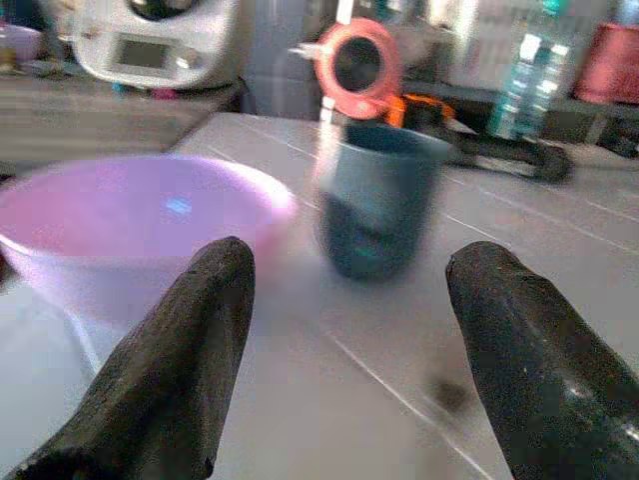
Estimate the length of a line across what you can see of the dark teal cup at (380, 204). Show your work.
True span ≈ 6.6 cm
Endpoints: (322, 186), (426, 218)
Apparent span = √((426 − 322)² + (218 − 186)²) = 109 px
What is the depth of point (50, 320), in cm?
21.8
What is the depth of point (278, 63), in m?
0.904
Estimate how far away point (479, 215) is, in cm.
41.0
